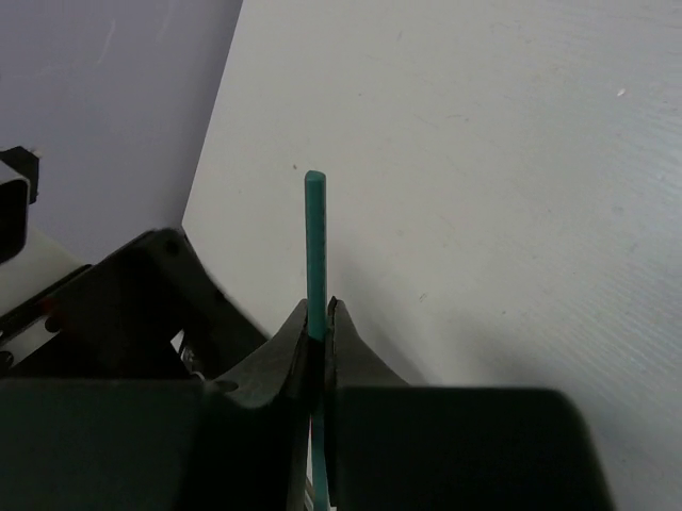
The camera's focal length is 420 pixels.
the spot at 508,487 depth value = 3 cm
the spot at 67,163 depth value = 57 cm
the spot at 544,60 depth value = 22 cm
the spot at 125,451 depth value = 3 cm
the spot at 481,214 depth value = 24 cm
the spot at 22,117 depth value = 52 cm
